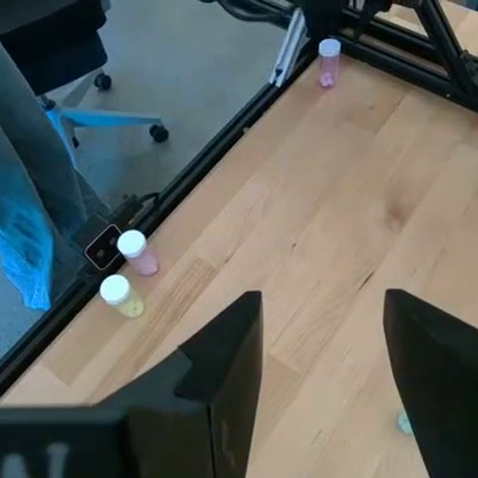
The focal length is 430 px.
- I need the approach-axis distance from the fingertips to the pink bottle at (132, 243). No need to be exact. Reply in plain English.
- The gripper's remaining advance to be level with the pink bottle at (132, 243) is 30 centimetres.
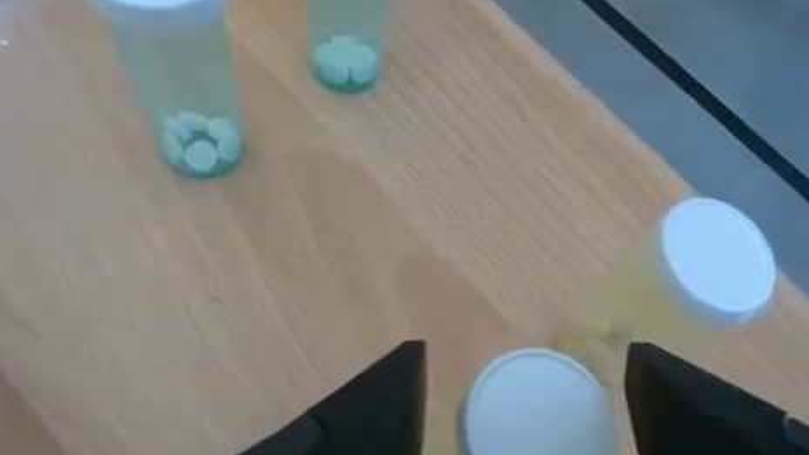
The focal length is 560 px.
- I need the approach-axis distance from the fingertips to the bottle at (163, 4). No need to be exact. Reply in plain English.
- The gripper's remaining advance to be level with the bottle at (163, 4) is 2 centimetres.
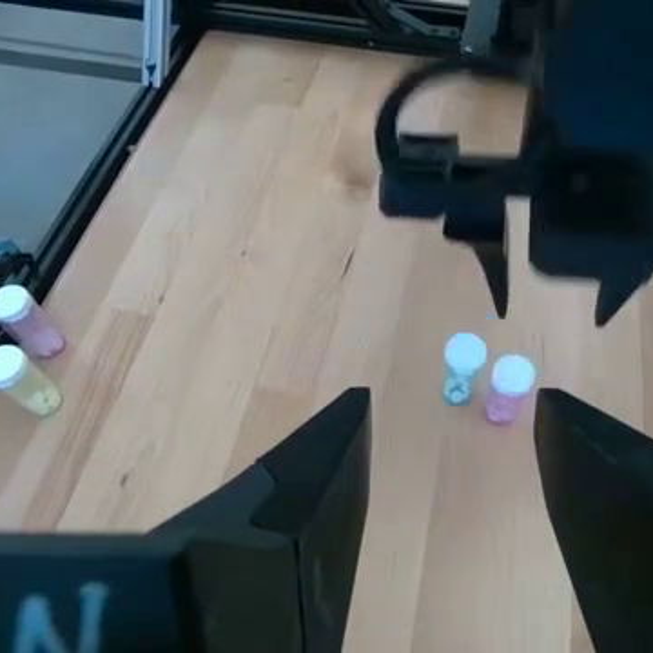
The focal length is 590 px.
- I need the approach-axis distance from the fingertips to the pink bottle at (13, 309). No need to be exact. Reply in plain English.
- The gripper's remaining advance to be level with the pink bottle at (13, 309) is 27 centimetres.
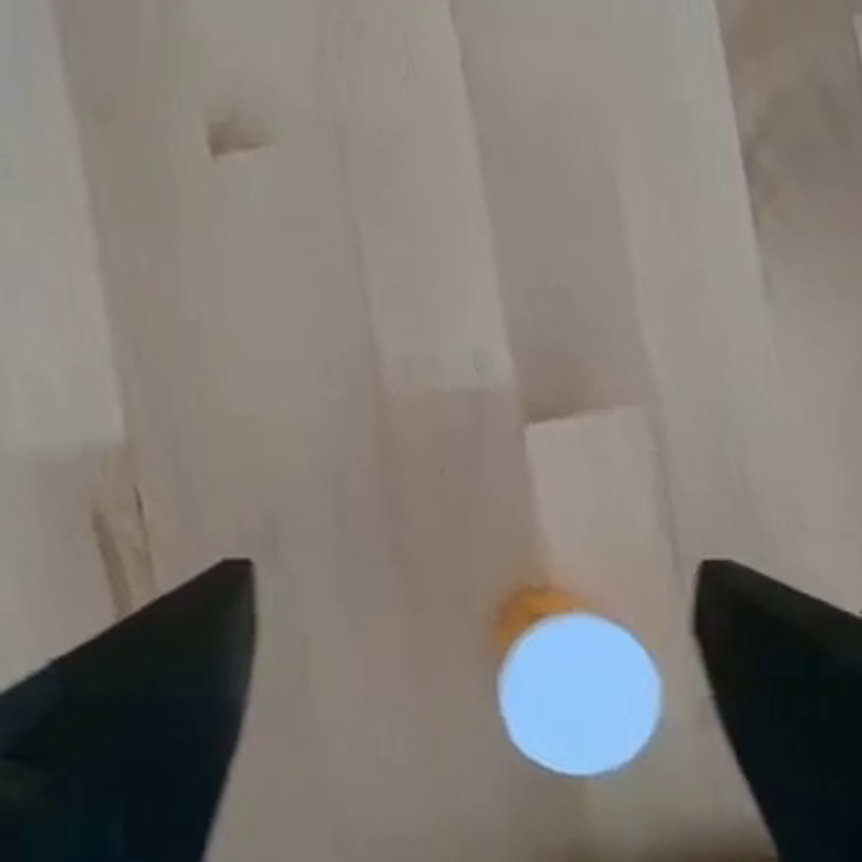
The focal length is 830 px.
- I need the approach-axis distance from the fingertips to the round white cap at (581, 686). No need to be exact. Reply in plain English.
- The gripper's remaining advance to be level with the round white cap at (581, 686) is 9 centimetres.
